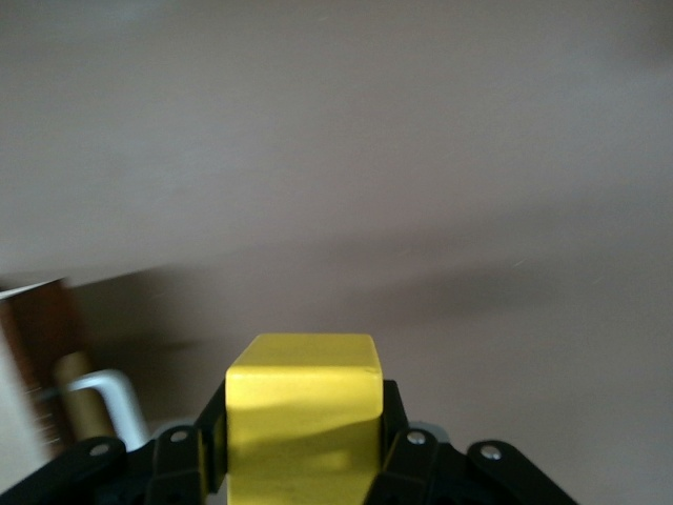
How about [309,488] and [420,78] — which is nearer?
[309,488]

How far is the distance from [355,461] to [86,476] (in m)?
0.073

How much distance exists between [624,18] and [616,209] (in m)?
0.195

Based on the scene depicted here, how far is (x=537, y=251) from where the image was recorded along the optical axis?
1.480 feet

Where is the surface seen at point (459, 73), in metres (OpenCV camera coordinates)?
(0.124, -0.187, 0.418)

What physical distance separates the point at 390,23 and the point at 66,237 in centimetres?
41.3

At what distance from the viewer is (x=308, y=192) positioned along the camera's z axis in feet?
1.436

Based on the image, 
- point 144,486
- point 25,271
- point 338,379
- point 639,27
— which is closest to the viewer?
point 144,486

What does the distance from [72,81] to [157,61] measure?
9.1 cm

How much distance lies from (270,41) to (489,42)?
224mm

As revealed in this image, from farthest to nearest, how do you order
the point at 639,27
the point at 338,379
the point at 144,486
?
the point at 639,27 > the point at 338,379 > the point at 144,486

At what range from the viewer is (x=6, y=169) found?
16.92 inches

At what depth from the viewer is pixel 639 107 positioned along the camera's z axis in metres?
0.426

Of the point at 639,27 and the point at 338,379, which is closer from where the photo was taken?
the point at 338,379

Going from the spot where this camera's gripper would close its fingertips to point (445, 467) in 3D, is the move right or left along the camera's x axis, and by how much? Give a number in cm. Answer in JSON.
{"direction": "right", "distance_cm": 3.9}

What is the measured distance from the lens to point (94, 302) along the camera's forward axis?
1.492 ft

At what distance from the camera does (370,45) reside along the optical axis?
0.413 m

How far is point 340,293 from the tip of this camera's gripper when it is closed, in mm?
294

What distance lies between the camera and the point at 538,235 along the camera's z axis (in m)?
0.448

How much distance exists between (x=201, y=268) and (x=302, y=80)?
22.9cm

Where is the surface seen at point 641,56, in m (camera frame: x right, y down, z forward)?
(0.313, -0.205, 0.418)

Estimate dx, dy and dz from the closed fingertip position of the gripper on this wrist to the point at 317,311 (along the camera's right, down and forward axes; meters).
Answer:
(-0.014, 0.005, 0.296)

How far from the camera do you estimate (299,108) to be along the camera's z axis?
0.423 meters

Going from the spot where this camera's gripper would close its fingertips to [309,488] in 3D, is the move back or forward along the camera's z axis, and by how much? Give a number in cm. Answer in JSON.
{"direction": "back", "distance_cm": 3.6}

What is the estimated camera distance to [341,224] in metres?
0.444

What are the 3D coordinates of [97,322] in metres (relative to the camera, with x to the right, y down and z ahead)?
(-0.275, 0.078, 0.459)

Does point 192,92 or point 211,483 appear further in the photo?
point 192,92
